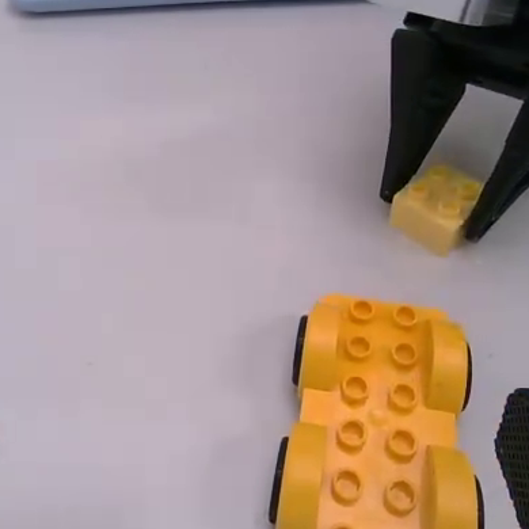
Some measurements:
Would you mind estimating how wide the light yellow block at (432, 208) is? Roughly is fine. -> 3 cm
